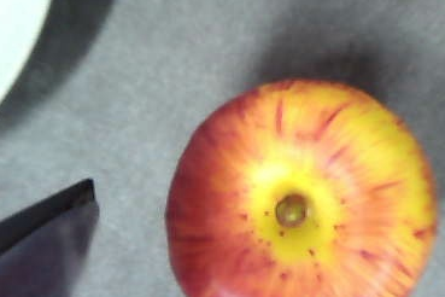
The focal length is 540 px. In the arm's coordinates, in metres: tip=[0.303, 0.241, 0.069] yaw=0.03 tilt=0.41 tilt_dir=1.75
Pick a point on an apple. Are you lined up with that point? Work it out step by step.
Apple: at (302, 209)
Spot straight below the gripper: (291, 194)
Error right in the picture ≈ 0.003 m
Error up in the picture ≈ -0.003 m
Picture right, in the arm's axes = (cos(yaw), sin(yaw)) = (cos(0.03), sin(0.03)) = (1.000, 0.030)
Picture up, in the arm's axes = (-sin(yaw), cos(yaw)) = (-0.030, 1.000)
Move = error right × picture right + error up × picture up = 0.003 × (1.000, 0.030) + (-0.003) × (-0.030, 1.000) = (0.003, -0.003) m
New position = tip + move = (0.303, 0.241) + (0.003, -0.003) = (0.306, 0.238) m
Length of the move = √(0.003² + (-0.003)²) = 0.004 m
Lined up (within 0.02 m)? 0.004 < 0.02, so yes
